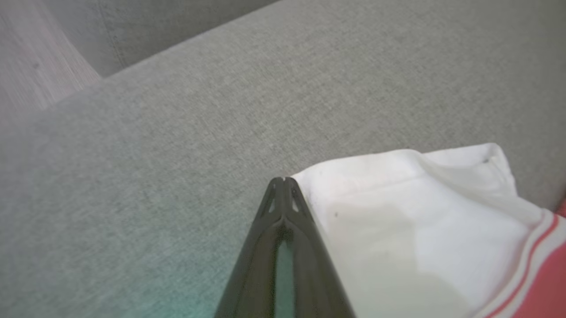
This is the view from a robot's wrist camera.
[request] Say the depth of the spot at pixel (513, 75).
[reply] 15.3 centimeters.
[request] Quick one: depth of the spot at pixel (408, 78)?
[reply] 13.3 centimeters.
[request] I want to know how far the spot at pixel (249, 171) is from the camera.
[reply] 10.5 centimeters.
